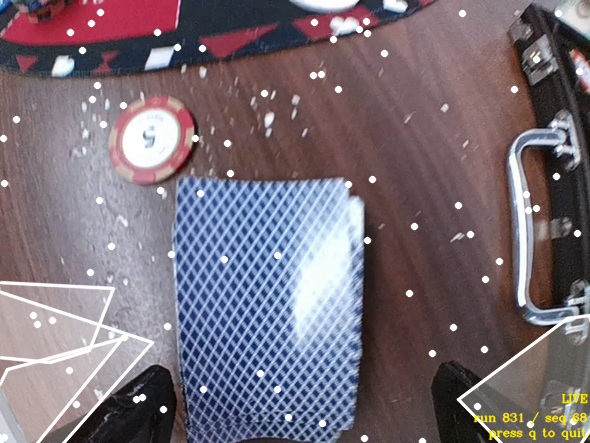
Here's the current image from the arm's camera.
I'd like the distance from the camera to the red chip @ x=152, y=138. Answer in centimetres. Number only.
12.0

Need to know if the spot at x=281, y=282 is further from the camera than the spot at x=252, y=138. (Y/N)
N.

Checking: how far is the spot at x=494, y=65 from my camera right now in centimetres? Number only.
15.6

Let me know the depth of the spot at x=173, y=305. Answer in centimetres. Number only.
11.4

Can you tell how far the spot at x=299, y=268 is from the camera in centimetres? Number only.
10.4

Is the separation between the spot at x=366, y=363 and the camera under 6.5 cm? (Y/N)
N.

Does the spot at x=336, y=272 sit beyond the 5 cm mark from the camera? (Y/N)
Y.

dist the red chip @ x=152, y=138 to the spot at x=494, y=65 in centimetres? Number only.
20.0

